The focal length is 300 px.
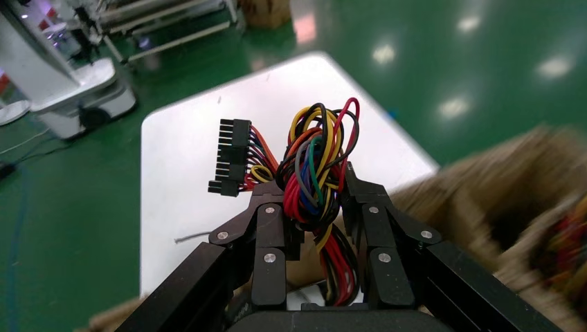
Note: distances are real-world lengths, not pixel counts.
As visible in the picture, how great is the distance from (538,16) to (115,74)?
305.5 centimetres

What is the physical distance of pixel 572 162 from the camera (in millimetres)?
229

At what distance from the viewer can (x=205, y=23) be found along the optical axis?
312.7 centimetres

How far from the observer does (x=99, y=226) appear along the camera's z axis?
1.637m

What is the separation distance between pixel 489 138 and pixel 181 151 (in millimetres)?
1510

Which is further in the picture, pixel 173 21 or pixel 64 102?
pixel 173 21

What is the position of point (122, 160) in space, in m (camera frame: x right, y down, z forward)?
(-1.133, -0.061, 1.962)

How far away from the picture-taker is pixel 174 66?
8.697 feet

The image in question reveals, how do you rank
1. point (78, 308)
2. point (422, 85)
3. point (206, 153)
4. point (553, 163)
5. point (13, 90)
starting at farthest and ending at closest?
1. point (13, 90)
2. point (422, 85)
3. point (78, 308)
4. point (206, 153)
5. point (553, 163)

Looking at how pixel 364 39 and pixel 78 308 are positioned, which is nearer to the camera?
pixel 78 308

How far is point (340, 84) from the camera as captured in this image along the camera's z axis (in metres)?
0.823

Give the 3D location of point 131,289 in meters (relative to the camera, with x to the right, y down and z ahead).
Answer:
(-0.748, 0.549, 1.369)

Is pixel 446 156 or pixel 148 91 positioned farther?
pixel 148 91

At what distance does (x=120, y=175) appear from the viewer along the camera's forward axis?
1873mm

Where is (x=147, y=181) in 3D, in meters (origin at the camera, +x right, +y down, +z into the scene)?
(-0.353, 0.029, 0.716)

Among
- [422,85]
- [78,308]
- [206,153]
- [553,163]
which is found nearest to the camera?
[553,163]

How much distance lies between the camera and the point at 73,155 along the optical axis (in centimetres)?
208.6

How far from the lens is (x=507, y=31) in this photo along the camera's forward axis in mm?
2100

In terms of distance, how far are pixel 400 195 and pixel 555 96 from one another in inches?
78.05

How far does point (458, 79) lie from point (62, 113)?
2.617m

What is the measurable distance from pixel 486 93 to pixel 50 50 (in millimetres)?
2691

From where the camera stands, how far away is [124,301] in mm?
1334

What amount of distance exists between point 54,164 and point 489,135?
8.940 ft
